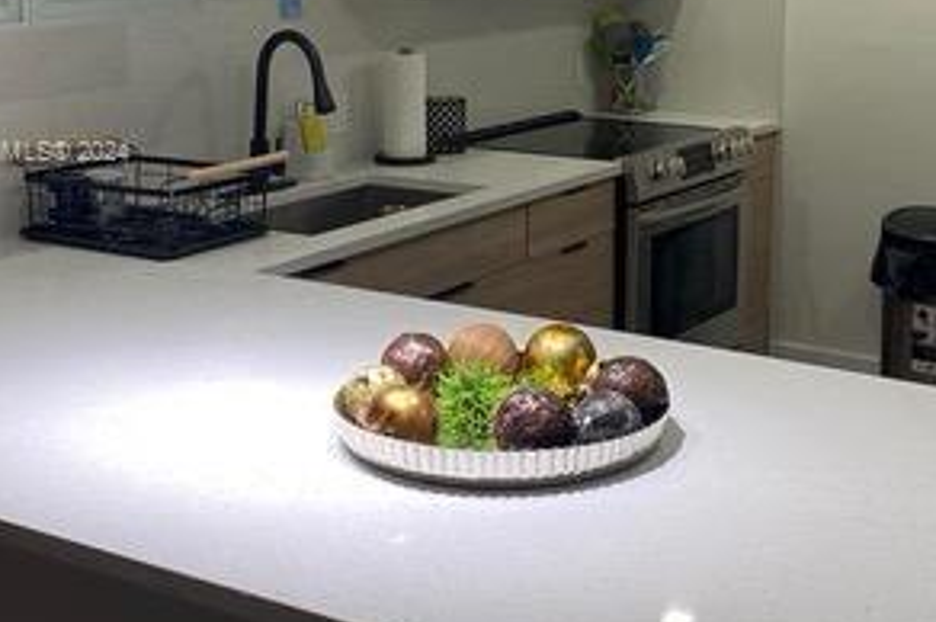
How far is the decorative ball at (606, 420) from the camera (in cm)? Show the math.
Endpoints: (571, 417), (641, 417)
Actual span ≈ 8.2 cm
Span in pixels = 641 − 571 = 70 px
Focal length ≈ 1560 px
Distance from the camera = focal length × actual span / span in pixels = 1560 × 8.2 / 70 = 182.7 cm
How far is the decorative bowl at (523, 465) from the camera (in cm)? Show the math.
Endpoints: (337, 444), (660, 448)
Actual span ≈ 37.3 cm
Span in pixels = √((660 − 337)² + (448 − 444)²) = 323 px
Distance from the camera = focal length × actual span / span in pixels = 1560 × 37.3 / 323 = 180.1 cm
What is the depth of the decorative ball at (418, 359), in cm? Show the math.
Endpoints: (381, 359), (447, 359)
Actual span ≈ 8.3 cm
Span in pixels = 447 − 381 = 66 px
Distance from the camera = focal length × actual span / span in pixels = 1560 × 8.3 / 66 = 196.2 cm
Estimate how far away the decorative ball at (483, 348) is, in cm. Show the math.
Endpoints: (447, 341), (521, 353)
Actual span ≈ 9.7 cm
Span in pixels = √((521 − 447)² + (353 − 341)²) = 75 px
Distance from the camera = focal length × actual span / span in pixels = 1560 × 9.7 / 75 = 201.8 cm
